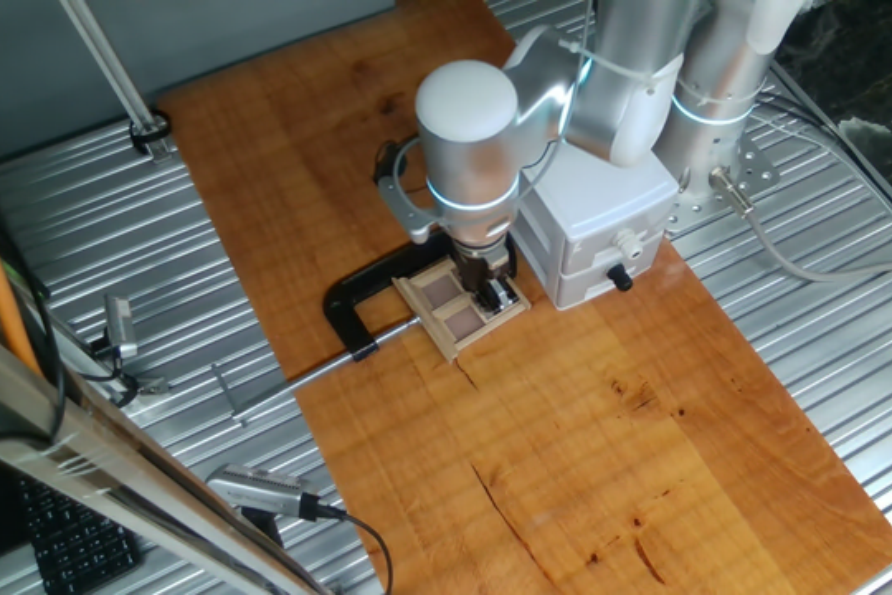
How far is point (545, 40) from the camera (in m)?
0.767
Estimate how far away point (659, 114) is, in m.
0.751
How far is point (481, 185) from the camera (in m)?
0.765
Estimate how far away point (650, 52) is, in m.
0.698
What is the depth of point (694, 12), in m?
0.690
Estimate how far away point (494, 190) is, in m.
0.783
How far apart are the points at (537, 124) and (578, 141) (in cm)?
5.0
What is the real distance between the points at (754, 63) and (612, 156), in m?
0.346
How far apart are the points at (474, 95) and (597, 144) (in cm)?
15.3
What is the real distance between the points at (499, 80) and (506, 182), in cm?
13.2
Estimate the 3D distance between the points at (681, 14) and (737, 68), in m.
0.346
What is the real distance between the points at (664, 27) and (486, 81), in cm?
16.8
